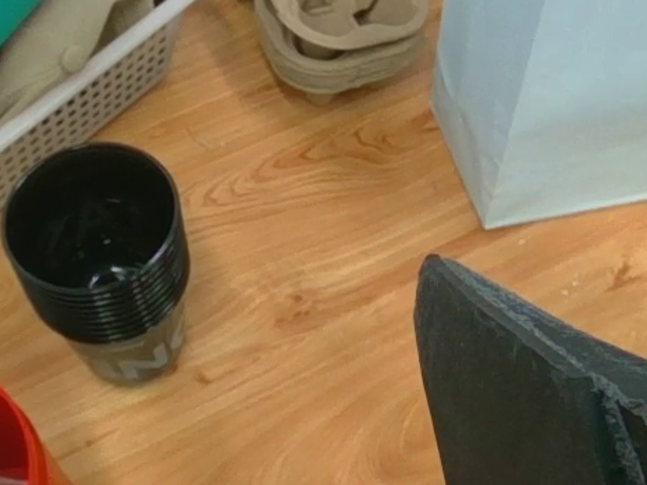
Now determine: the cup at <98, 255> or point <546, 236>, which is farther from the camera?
point <546, 236>
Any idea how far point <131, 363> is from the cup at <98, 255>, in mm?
64 mm
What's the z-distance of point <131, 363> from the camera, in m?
0.497 m
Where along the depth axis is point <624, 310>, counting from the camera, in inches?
22.7 in
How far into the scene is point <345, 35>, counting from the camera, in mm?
579 mm
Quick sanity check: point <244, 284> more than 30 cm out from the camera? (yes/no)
yes
